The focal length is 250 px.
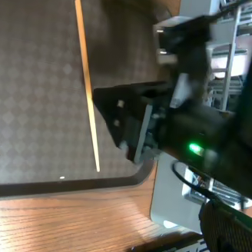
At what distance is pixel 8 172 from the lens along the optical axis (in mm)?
287

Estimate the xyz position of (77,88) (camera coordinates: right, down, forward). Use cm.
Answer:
(-6.7, -5.1, 33.9)

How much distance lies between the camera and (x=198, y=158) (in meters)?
0.220

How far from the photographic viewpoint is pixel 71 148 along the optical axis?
1.131ft

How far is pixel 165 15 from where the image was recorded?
425 millimetres

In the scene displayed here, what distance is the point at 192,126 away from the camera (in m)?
0.219

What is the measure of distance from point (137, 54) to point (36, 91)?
18.0 centimetres

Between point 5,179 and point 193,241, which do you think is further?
point 193,241

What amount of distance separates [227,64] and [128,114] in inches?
9.12

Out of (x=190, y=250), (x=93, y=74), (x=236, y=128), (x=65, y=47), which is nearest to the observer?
(x=236, y=128)

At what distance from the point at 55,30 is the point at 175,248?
45.7 centimetres

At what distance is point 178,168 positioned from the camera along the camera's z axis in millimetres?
438

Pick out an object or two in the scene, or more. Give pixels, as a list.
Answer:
- chopstick (87, 87)

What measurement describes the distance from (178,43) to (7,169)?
0.766 ft

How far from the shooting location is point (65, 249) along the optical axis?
363mm

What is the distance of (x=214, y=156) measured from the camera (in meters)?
0.209

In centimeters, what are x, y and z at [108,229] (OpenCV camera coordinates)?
(-3.0, 17.2, 41.6)

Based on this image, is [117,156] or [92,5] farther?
[117,156]
